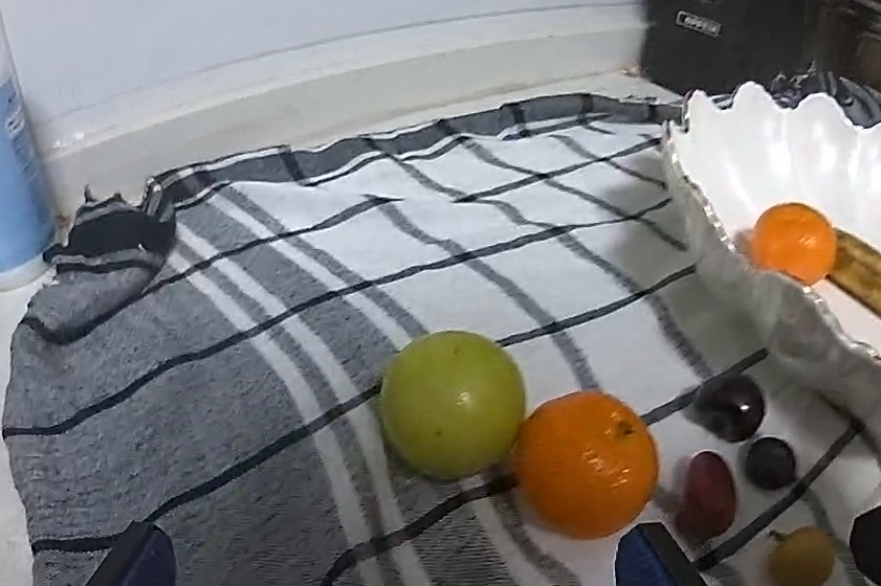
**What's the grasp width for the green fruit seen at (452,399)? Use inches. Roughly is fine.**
about 2 in

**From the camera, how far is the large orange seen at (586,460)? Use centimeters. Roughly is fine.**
about 18 cm

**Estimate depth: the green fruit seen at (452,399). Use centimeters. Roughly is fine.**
about 20 cm

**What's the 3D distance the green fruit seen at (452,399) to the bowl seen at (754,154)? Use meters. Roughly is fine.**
about 0.27 m

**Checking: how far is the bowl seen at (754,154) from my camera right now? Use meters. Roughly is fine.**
about 0.33 m

